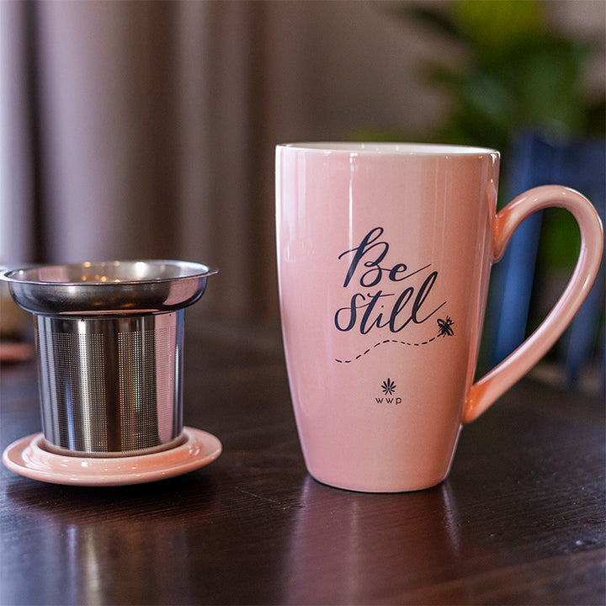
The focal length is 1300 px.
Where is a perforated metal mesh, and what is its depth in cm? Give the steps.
Location: (111, 382)
Edge pixels: (40, 392), (180, 372)
Apparent size = sqrt((180 - 40)^2 + (392 - 372)^2) = 141 px
Actual size ≈ 5.3 cm
Distance = focal length * actual size / apparent size = 1300 * 5.3 / 141 = 48.9 cm
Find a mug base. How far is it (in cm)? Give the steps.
Location: (379, 486)
Edge pixels: (310, 475), (438, 485)
Apparent size = sqrt((438 - 310)^2 + (485 - 475)^2) = 128 px
Actual size ≈ 4.9 cm
Distance = focal length * actual size / apparent size = 1300 * 4.9 / 128 = 49.8 cm
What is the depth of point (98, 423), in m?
0.487
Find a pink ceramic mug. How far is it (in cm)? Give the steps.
Location: (400, 302)
Edge pixels: (369, 489), (425, 146)
Apparent size = sqrt((425 - 369)^2 + (489 - 146)^2) = 348 px
Actual size ≈ 13.2 cm
Distance = focal length * actual size / apparent size = 1300 * 13.2 / 348 = 49.3 cm
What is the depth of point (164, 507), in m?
0.476
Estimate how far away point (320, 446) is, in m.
0.508
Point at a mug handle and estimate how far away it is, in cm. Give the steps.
Location: (564, 303)
Edge pixels: (468, 422), (574, 190)
Apparent size = sqrt((574 - 468)^2 + (422 - 190)^2) = 255 px
Actual size ≈ 10.0 cm
Distance = focal length * actual size / apparent size = 1300 * 10.0 / 255 = 51.0 cm
